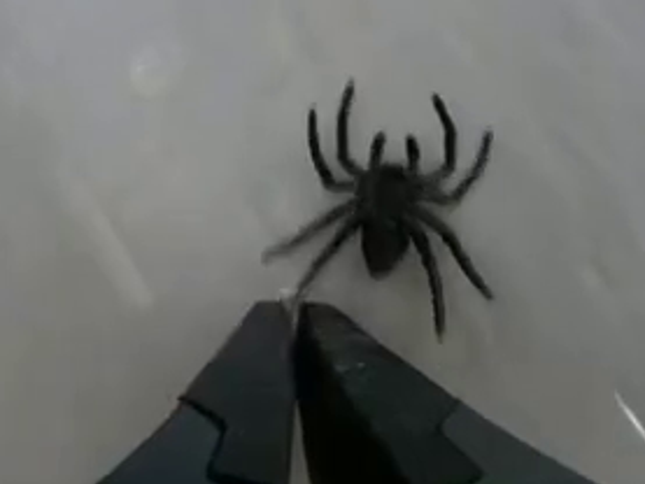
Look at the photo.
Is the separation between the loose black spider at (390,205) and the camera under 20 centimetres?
yep
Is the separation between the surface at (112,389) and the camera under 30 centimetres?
yep
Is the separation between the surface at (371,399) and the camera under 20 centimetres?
yep
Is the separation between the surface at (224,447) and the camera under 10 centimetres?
yep
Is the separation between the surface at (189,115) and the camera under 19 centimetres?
yep
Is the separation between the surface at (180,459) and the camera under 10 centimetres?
yep
